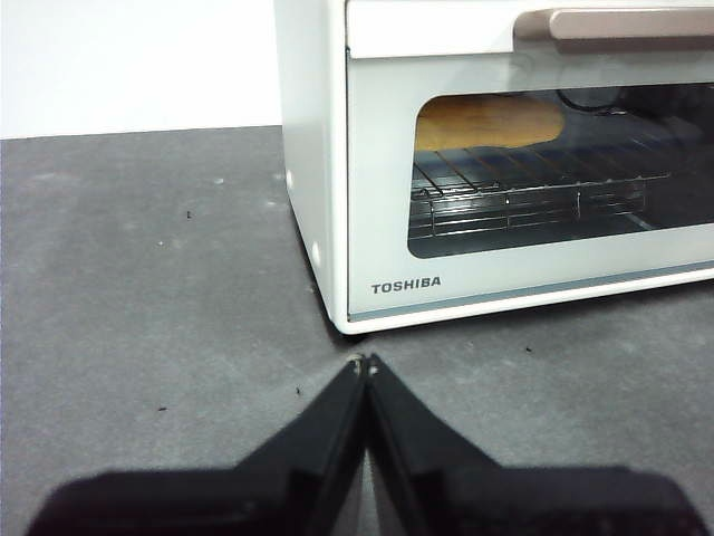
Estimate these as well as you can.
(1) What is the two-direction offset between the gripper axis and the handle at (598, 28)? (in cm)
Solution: Right by 9.0 centimetres; up by 8.9 centimetres.
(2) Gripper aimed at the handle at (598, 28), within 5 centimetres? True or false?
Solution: False.
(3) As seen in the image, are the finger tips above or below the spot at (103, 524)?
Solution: Above.
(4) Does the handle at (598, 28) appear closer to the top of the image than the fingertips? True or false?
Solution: True.
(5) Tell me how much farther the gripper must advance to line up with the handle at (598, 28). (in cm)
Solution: 11.5 centimetres.
